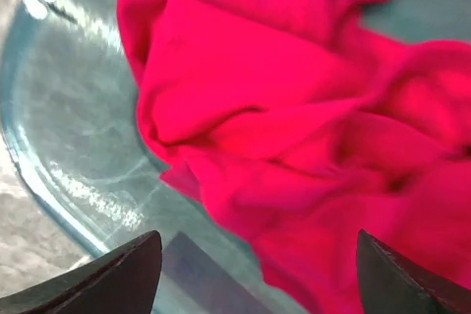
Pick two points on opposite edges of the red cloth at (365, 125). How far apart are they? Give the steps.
Physical size ≈ 16.1 cm
Endpoints: (258, 255), (436, 41)
Apparent size = √((436 − 258)² + (255 − 41)²) = 278 px
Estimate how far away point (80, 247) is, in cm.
27.4
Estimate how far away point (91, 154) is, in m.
0.26
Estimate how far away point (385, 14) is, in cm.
24.7
